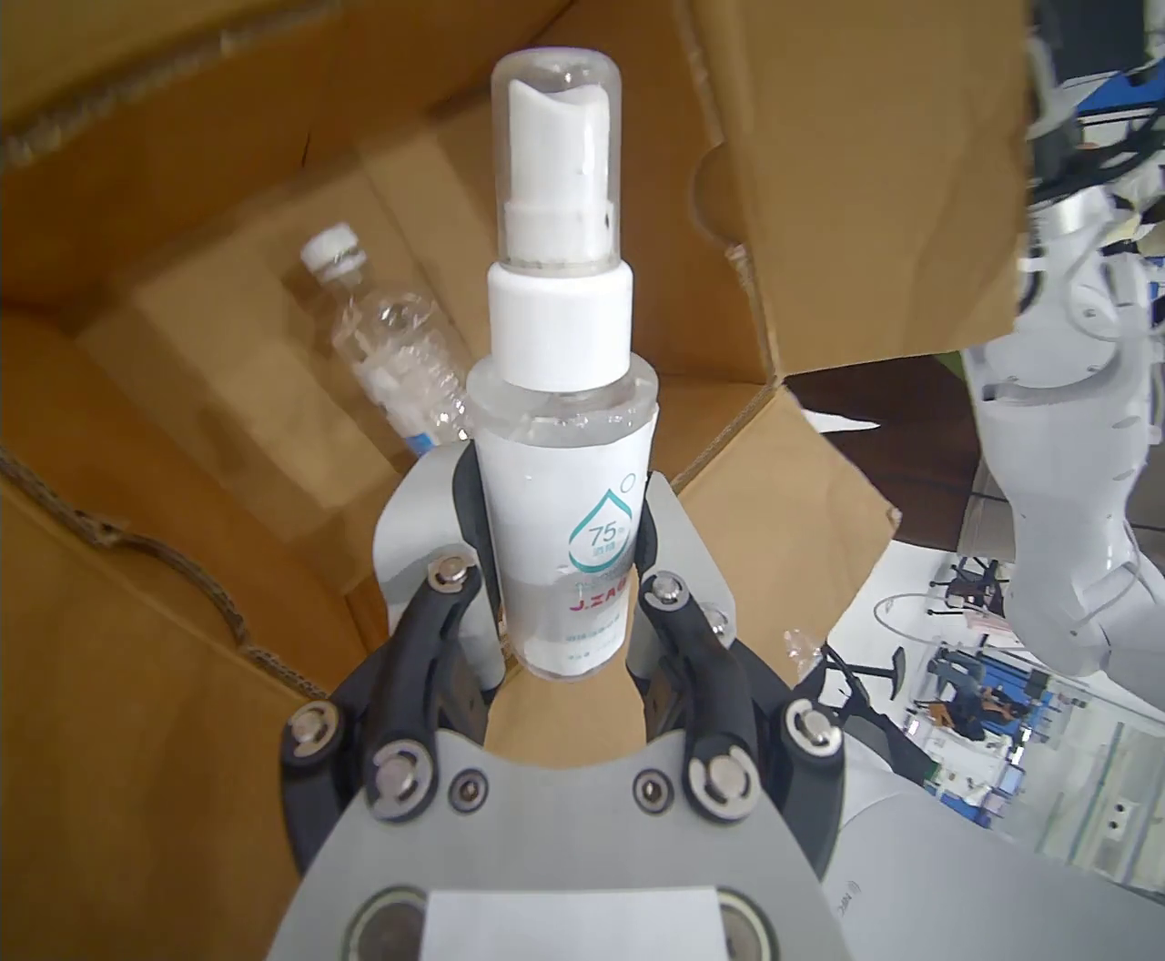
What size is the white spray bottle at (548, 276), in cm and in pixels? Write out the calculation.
Actual size ≈ 14.3 cm
Edges: (520, 52), (597, 668)
Size in the image = √((597 − 520)² + (668 − 52)²) = 621 px
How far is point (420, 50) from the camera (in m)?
0.171
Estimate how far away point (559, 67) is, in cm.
6.5
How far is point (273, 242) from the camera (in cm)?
23.4
